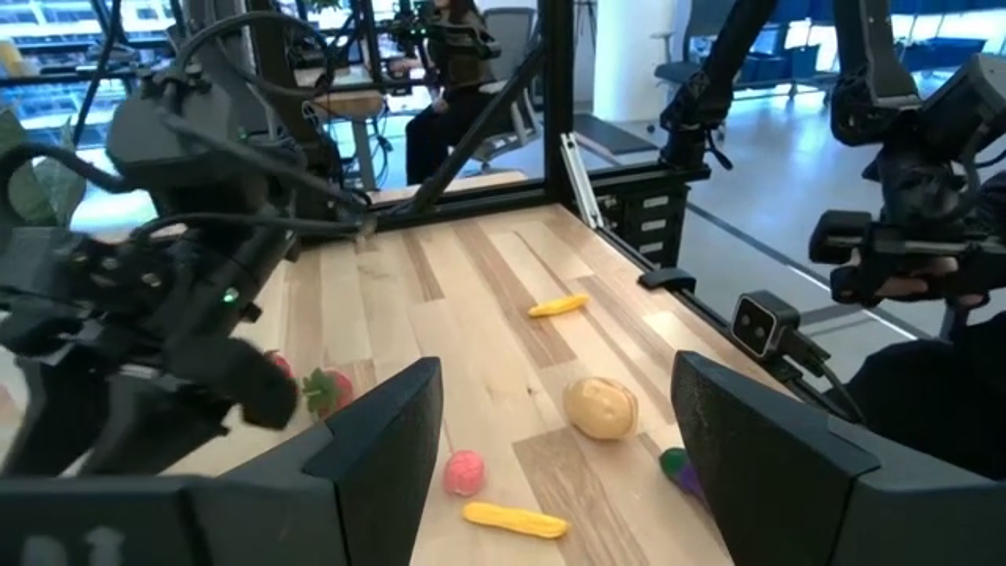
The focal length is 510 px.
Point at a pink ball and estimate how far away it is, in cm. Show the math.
Location: (466, 466)
Edge pixels: (464, 450), (464, 496)
Apparent span = 496 - 450 = 46 px
Real span ≈ 2.9 cm
Depth = focal length × real span / apparent span = 510 × 2.9 / 46 = 32.2 cm
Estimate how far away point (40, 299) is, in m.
0.224
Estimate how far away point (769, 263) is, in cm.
243.4
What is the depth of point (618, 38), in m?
4.720
